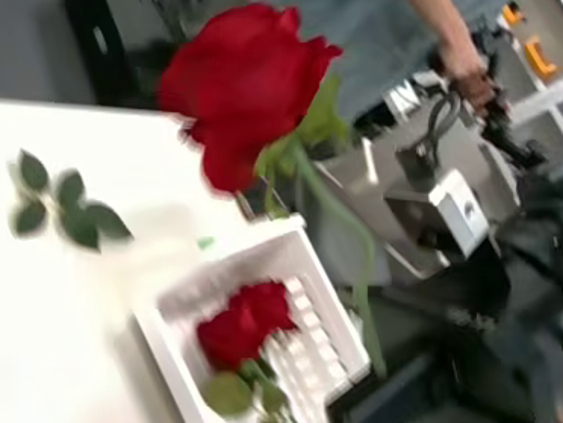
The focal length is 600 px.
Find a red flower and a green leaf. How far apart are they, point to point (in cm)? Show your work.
Red flower: at (248, 317), depth ≈ 66.2 cm
Green leaf: at (226, 394), depth ≈ 63.7 cm
Gap across the image ≈ 8.1 cm
Depth gap = 66.2 - 63.7 = 2.5 cm
Straight-line distance = √(gap across the image² + depth gap²) = √(8.1² + 2.5²) = 8.5 cm
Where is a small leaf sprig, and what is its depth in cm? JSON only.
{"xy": [67, 199], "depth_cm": 62.1}
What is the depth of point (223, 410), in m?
0.64
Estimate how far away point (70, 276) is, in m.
0.58
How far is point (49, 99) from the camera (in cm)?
191.6
